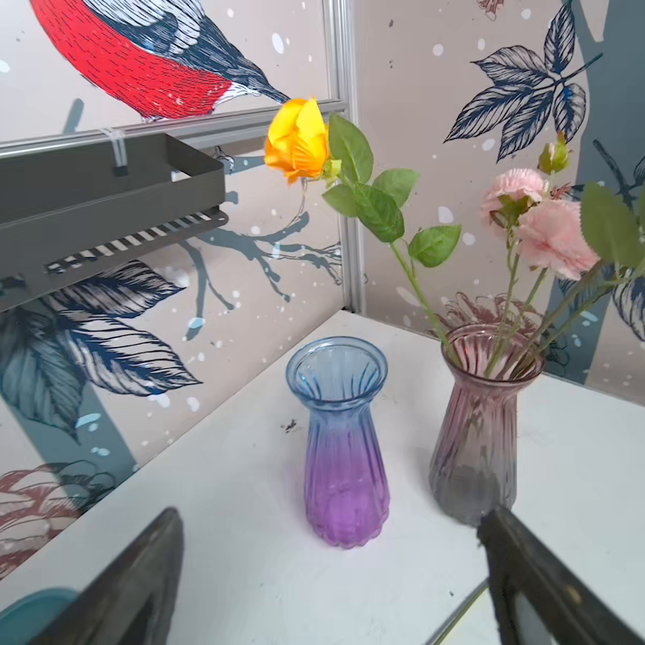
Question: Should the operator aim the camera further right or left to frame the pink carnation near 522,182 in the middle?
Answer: Right.

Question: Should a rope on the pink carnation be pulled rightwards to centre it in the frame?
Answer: No.

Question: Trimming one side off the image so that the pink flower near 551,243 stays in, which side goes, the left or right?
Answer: Left.

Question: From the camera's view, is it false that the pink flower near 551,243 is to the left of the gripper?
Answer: Yes.

